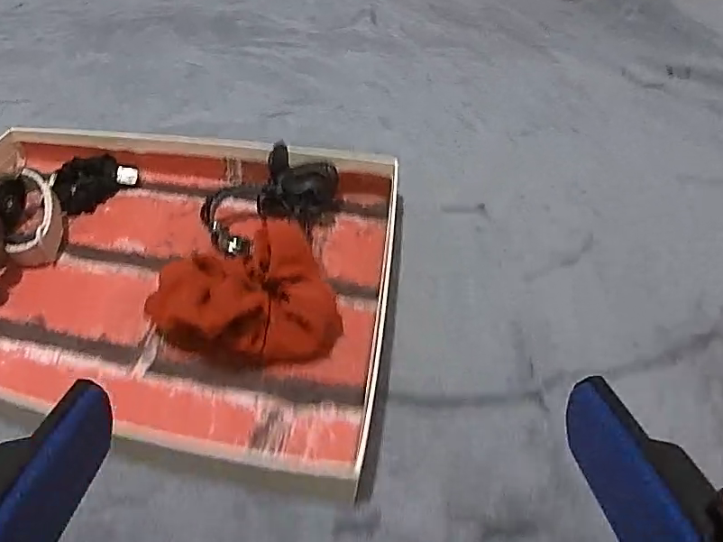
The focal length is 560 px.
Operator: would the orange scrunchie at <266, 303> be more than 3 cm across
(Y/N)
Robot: Y
